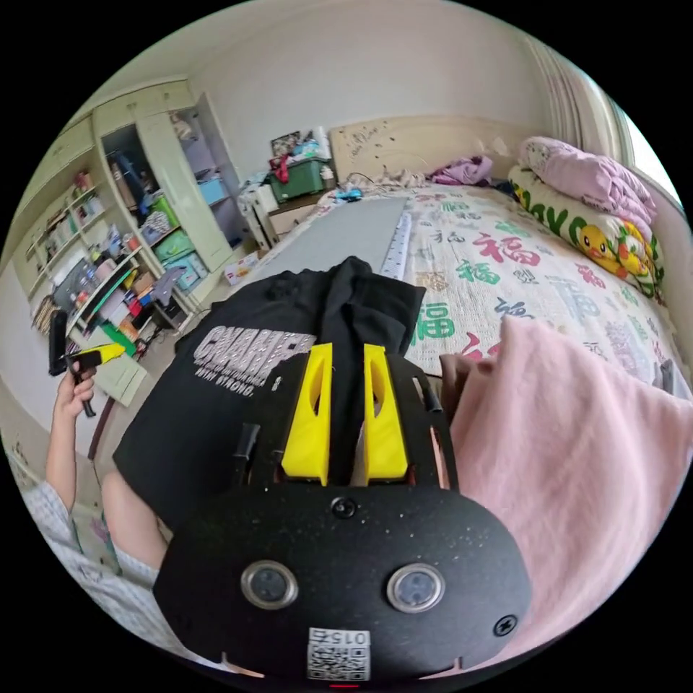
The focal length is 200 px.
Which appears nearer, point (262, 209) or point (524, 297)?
point (524, 297)

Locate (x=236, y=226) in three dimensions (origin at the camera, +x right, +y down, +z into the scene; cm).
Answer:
(-162.8, -188.2, 242.8)

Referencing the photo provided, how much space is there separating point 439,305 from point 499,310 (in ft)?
0.422

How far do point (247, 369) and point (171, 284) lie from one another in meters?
1.633

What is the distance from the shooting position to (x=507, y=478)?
0.082m

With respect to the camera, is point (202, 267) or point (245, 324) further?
point (202, 267)

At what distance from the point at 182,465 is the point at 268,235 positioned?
7.402ft

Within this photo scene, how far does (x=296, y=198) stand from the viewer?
168.2 cm

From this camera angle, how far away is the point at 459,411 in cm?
15.8

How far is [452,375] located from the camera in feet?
0.708

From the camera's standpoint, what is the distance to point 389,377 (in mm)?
93

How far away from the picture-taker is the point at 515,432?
9.2 centimetres

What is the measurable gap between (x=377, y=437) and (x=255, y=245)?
130.32 inches

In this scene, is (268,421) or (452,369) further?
(452,369)

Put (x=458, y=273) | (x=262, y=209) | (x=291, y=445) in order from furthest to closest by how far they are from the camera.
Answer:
(x=262, y=209) → (x=458, y=273) → (x=291, y=445)

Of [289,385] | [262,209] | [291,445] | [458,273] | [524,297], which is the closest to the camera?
[291,445]

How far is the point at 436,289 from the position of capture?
424 millimetres

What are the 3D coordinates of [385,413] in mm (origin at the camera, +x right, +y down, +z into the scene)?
(16, 24, 77)

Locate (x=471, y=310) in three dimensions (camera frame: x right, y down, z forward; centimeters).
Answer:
(25.5, -8.5, 35.9)

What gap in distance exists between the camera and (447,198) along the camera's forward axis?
35.73 inches

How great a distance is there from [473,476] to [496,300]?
40.0 centimetres

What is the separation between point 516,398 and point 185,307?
8.628ft

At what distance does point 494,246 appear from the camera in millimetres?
494
